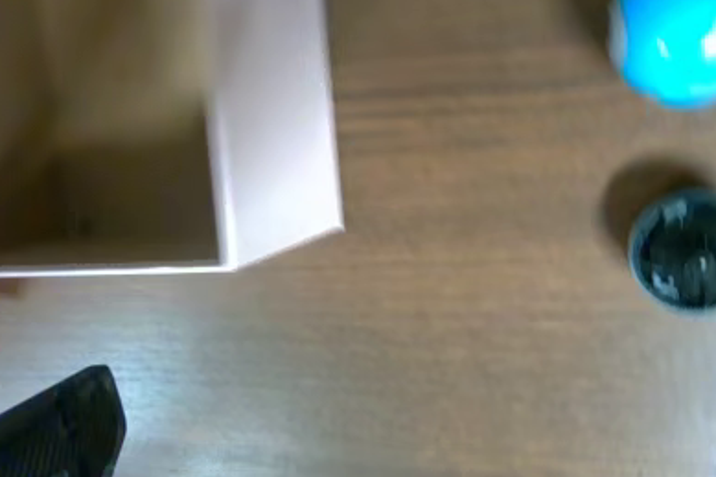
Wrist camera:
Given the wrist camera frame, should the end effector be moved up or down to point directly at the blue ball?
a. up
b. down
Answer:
a. up
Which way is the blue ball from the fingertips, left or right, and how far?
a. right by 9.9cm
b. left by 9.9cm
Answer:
a. right by 9.9cm
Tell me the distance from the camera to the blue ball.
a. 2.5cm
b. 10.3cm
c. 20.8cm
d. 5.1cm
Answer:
c. 20.8cm
